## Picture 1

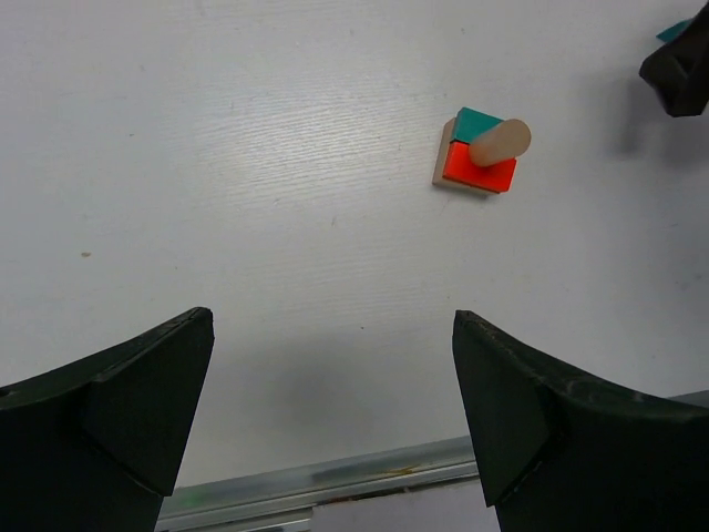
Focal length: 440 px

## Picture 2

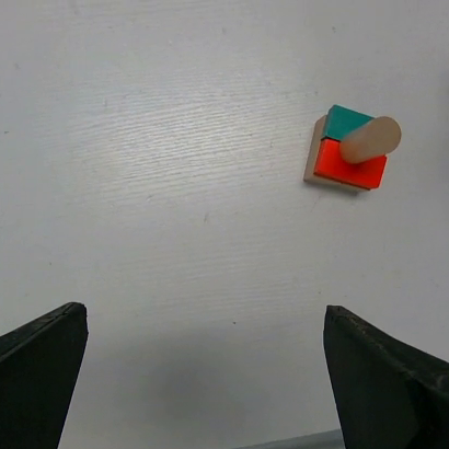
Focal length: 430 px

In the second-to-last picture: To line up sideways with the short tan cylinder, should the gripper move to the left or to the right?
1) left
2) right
2
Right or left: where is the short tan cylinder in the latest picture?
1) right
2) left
1
